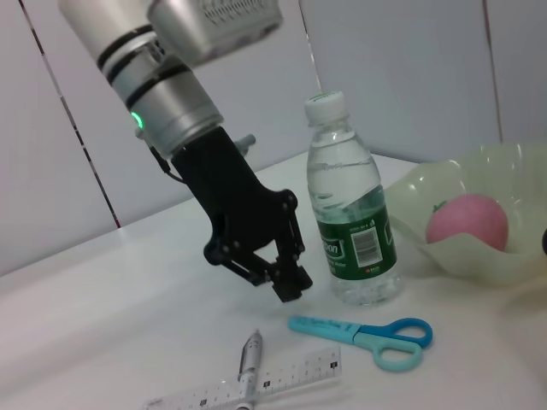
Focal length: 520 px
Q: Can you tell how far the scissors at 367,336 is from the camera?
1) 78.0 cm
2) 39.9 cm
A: 2
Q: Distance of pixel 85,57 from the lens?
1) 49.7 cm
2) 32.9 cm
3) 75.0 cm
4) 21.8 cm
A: 3
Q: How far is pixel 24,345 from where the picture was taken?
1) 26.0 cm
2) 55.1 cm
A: 2
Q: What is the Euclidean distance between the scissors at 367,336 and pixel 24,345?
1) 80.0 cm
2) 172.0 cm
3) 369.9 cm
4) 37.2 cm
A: 4
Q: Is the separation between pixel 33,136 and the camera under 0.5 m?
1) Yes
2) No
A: 2
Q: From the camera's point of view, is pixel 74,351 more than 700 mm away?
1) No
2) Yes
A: 1
